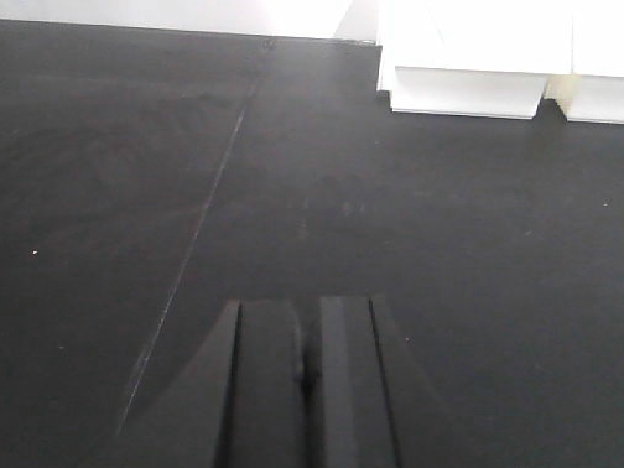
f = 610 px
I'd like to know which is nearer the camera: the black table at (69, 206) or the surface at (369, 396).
Comparing the black table at (69, 206) with the surface at (369, 396), the nearer to the camera is the surface at (369, 396).
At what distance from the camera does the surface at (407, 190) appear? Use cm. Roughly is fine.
The camera sees the surface at (407, 190) at a depth of 46 cm.
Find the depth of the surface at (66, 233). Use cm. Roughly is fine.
The camera sees the surface at (66, 233) at a depth of 40 cm.
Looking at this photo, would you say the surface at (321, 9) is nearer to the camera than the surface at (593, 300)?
no
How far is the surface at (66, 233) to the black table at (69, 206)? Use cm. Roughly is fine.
A string stretched from the surface at (66, 233) to the black table at (69, 206) would measure 3 cm.
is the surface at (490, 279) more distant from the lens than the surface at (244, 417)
yes
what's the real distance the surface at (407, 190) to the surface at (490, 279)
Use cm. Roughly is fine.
A string stretched from the surface at (407, 190) to the surface at (490, 279) would measure 11 cm.
